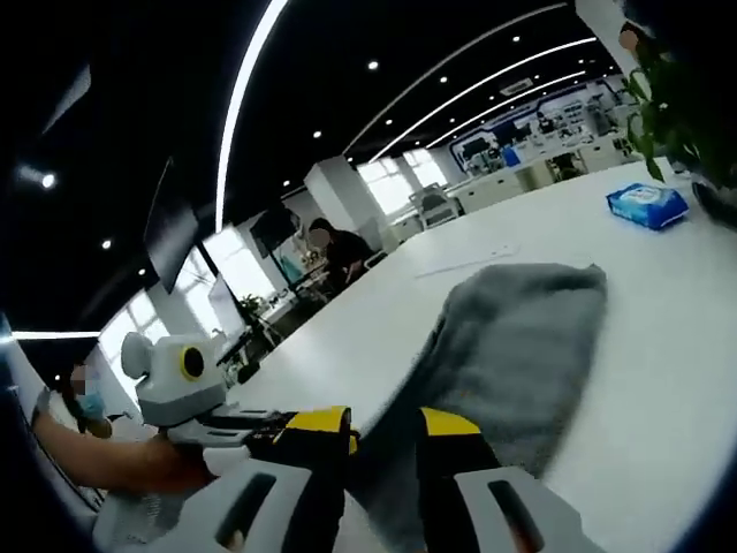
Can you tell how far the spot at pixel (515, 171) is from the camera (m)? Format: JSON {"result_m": 2.02}
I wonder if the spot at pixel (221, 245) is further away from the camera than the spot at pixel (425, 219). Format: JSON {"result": true}
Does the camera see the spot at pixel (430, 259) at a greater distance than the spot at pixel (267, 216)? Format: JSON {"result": false}
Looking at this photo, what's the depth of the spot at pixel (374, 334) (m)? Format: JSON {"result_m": 0.45}
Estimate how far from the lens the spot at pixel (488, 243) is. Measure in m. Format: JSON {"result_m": 0.54}
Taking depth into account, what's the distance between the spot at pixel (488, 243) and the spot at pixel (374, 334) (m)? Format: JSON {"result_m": 0.35}
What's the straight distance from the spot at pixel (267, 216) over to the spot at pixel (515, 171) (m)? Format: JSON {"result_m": 2.46}
